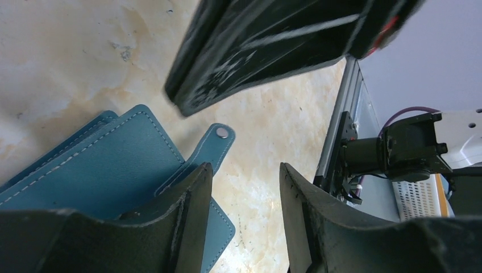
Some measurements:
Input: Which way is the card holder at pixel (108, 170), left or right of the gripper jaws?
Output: left
